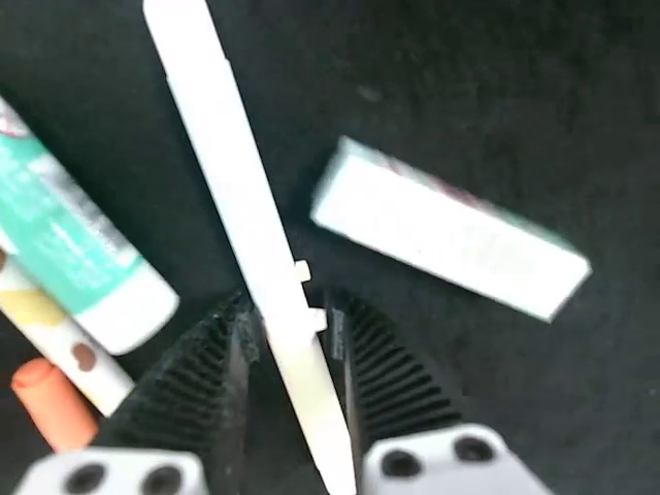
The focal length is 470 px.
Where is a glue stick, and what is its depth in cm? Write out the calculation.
Location: (72, 259)
Endpoints: (21, 266), (92, 202)
Span in pixels = √((92 − 21)² + (266 − 202)²) = 96 px
True span ≈ 2.0 cm
Distance = focal length × true span ÷ span in pixels = 470 × 2.0 ÷ 96 = 9.8 cm
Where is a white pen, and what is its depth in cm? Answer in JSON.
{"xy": [222, 155], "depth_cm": 9.8}
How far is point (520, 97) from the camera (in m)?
0.11
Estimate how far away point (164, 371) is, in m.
0.10
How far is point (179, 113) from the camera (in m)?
0.11
